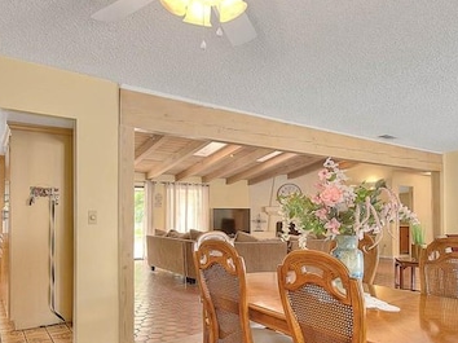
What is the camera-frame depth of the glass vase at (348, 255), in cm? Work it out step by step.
Opposite edges: (352, 235), (352, 277)
True span across the line of sight ≈ 23.1 cm
Span in the image = 277 − 235 = 42 px
Focal length ≈ 360 px
Depth = focal length × true span ÷ span in the image = 360 × 23.1 ÷ 42 = 198.0 cm
